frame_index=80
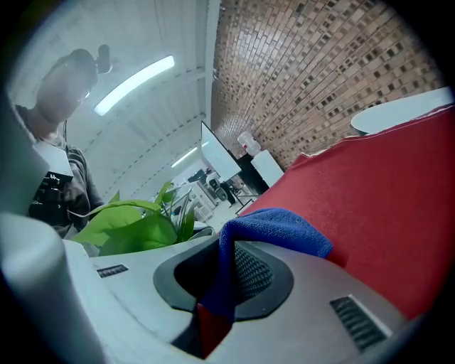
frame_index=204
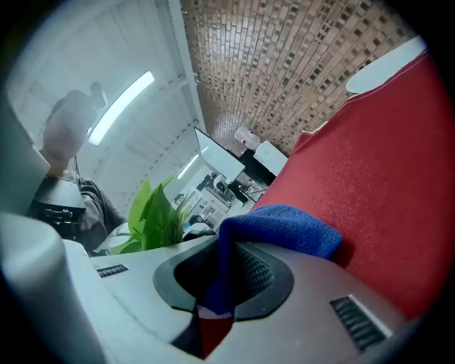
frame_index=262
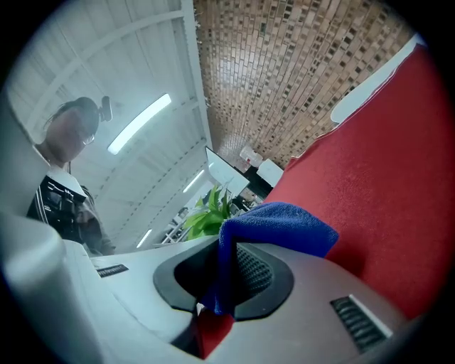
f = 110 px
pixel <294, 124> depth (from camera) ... 1.21 metres
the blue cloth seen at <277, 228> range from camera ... 0.10 metres
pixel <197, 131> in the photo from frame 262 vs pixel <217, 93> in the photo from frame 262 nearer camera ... pixel <217, 93> in the photo from frame 262
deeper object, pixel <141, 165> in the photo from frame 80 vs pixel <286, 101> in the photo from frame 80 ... pixel <141, 165> in the photo from frame 80
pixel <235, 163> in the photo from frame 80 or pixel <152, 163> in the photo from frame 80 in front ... pixel <235, 163> in the photo from frame 80
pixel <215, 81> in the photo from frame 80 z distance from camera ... 1.75 metres
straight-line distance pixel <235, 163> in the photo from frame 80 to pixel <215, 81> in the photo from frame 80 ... 1.85 metres
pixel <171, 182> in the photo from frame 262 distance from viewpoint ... 4.30 metres
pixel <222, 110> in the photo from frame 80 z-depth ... 2.38 metres
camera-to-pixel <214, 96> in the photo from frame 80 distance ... 2.18 metres
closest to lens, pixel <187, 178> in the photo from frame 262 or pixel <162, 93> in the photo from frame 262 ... pixel <162, 93> in the photo from frame 262
